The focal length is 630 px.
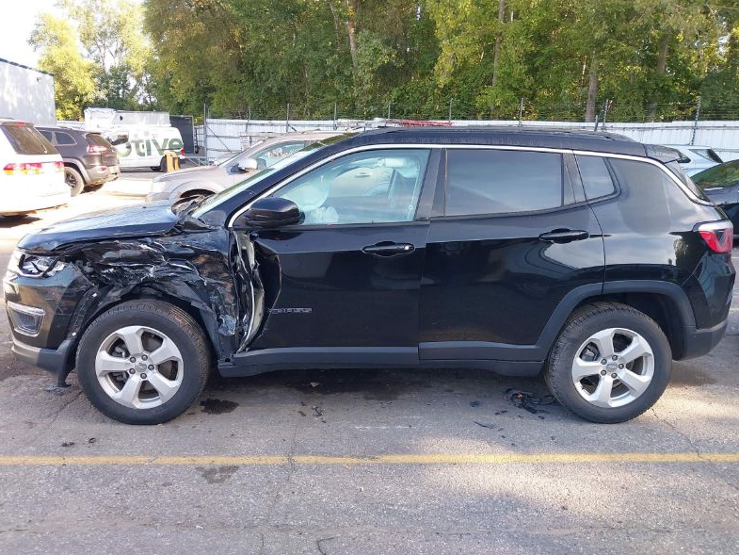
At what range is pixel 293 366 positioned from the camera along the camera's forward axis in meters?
4.00

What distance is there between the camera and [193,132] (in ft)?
108

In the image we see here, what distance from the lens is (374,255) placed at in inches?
152

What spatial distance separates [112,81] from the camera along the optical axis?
59.1 meters

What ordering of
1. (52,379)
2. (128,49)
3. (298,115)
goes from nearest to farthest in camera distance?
(52,379) → (298,115) → (128,49)

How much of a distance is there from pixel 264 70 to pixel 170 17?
543 centimetres

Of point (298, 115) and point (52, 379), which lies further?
point (298, 115)

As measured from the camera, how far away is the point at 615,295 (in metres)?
4.17

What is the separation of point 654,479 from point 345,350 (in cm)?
190

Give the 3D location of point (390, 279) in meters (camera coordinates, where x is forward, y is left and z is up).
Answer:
(3.89, -0.13, -0.01)

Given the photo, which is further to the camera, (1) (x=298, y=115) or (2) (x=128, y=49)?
(2) (x=128, y=49)

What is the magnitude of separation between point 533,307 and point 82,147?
14328 millimetres

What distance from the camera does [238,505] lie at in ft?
10.5

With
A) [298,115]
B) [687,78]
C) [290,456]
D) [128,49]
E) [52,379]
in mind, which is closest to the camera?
[290,456]

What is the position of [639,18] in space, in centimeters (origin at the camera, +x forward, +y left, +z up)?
(2130, -907, 869)

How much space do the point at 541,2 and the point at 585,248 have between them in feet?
80.1

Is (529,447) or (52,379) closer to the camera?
(529,447)

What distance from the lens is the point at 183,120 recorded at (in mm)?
32857

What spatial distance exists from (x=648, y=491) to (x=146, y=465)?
274 centimetres

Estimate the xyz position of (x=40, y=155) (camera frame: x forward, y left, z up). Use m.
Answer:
(10.88, 5.69, 2.12)

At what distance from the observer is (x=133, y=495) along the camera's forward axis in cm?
325

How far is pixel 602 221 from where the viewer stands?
157 inches

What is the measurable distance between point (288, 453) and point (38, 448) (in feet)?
4.85
